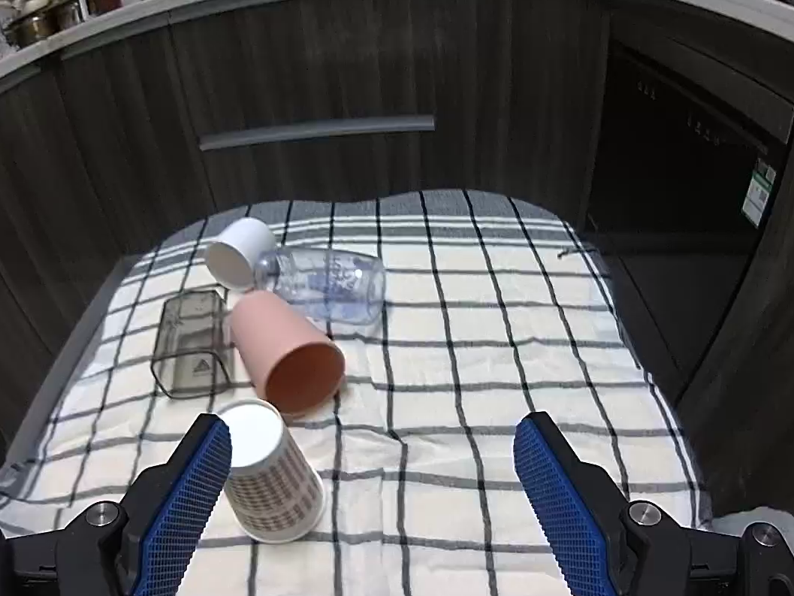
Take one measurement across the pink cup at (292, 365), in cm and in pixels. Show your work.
Real span ≈ 11.8 cm
Edges: (233, 308), (327, 398)
Apparent span = √((327 - 233)² + (398 - 308)²) = 130 px
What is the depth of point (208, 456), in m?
0.100
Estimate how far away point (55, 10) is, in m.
1.113
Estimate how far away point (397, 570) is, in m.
0.275
